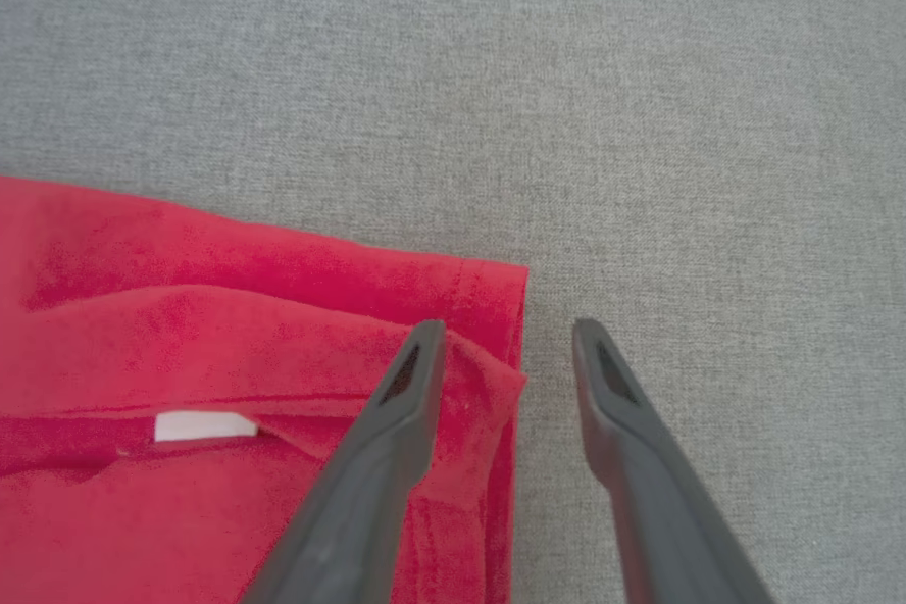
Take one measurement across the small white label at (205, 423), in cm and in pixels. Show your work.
Real span ≈ 2.5 cm
Edges: (154, 427), (251, 421)
Apparent span = √((251 − 154)² + (427 − 421)²) = 97 px
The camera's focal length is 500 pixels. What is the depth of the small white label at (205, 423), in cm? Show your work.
Distance = focal length × real span ÷ apparent span = 500 × 2.5 ÷ 97 = 12.9 cm
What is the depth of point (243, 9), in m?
0.160
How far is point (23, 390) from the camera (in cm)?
12.0
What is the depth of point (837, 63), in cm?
19.1
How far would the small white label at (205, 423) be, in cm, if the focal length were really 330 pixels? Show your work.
Distance = focal length × real span ÷ apparent span = 330 × 2.5 ÷ 97 = 8.5 cm
